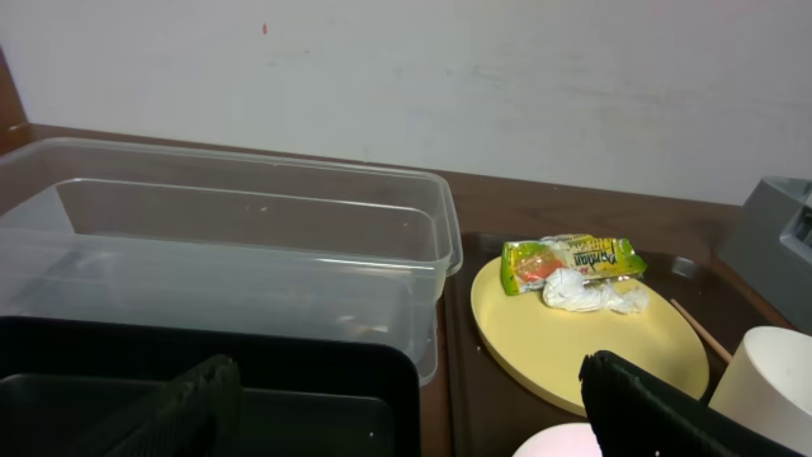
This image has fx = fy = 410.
The approach-axis offset between the TCP and the dark brown serving tray located at (500, 413) is 0.12 m.
The fingertips would come level with the black tray located at (331, 394) after a forward move of 0.12 m.
Pointing the fingers straight at the dark brown serving tray located at (500, 413) calls for a shift of 0.06 m right and 0.16 m down.
The gap between the jaw tips and the white cup is about 0.23 m.
